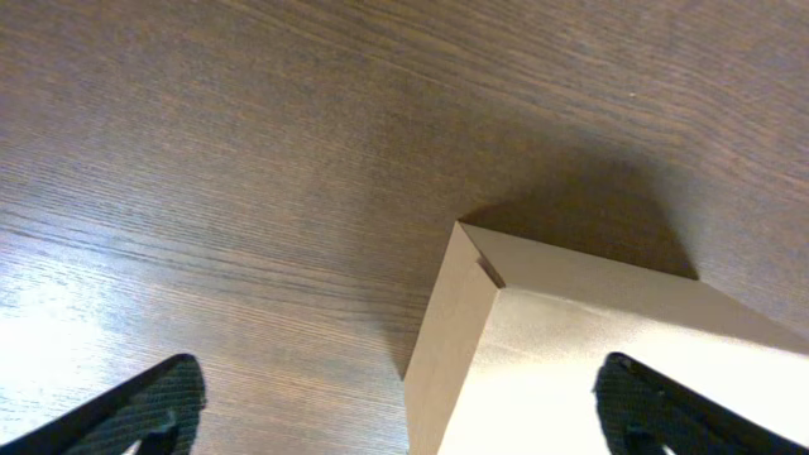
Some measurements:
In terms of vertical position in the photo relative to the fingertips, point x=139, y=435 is further down.
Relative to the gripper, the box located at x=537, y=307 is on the right.
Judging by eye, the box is 18.3 cm from the camera.
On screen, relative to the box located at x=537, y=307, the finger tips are lower.
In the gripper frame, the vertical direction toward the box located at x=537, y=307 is down.
